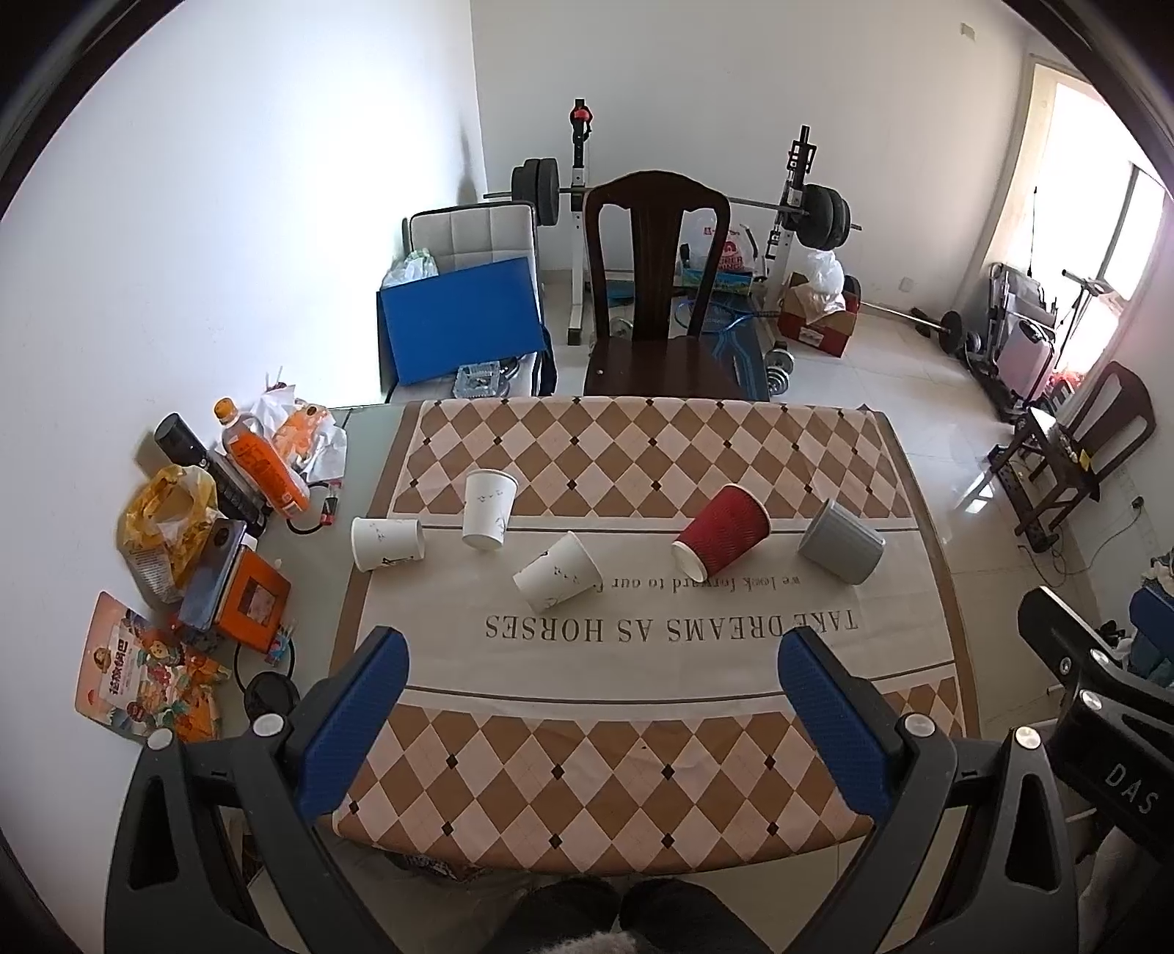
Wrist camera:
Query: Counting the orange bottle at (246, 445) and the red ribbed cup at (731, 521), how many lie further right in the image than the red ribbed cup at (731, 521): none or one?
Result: none
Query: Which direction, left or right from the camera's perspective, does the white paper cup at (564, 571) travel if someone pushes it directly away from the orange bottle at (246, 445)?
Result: right
